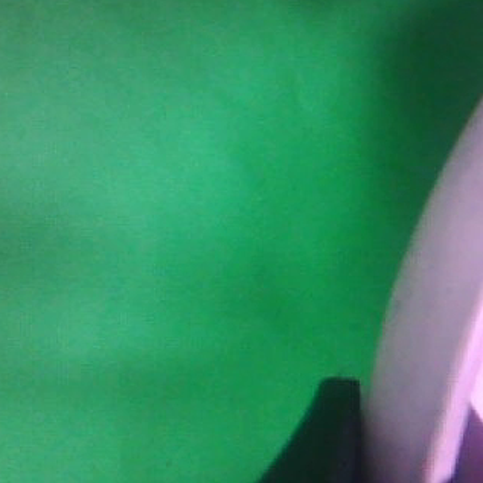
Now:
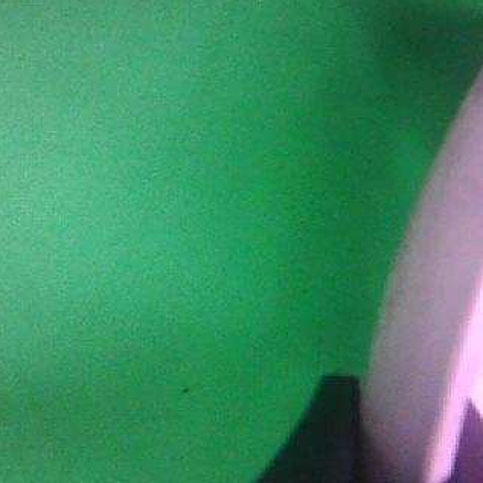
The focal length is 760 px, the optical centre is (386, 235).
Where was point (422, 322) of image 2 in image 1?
moved
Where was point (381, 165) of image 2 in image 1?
[280, 303]
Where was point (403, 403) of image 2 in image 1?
moved
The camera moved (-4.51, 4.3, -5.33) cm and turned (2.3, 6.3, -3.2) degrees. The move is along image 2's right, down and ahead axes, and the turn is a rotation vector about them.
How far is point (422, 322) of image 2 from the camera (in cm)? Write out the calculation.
In image 1: it moved, so can't triangulate
Estimated depth ~ 8.9 cm
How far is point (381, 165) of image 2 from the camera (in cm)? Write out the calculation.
In image 1: (280, 303)
Lens distortion: small
Corrected for the turn = (280, 303) rotated by (-2.3, -6.3, 3.2) degrees = (188, 327)
Disparity in x = 188 - 381 = -193 px
Pixels from centre = 188 - 386 = -198 px
Depth = (focal length * move right - pixels from centre * move ahead) / disparity = (760 * (-4.51) - (-198) * (-5.33)) / (-193) = (-3427.6 - 1055.34) / (-193) = -4482.94 / (-193) = 23.2 cm
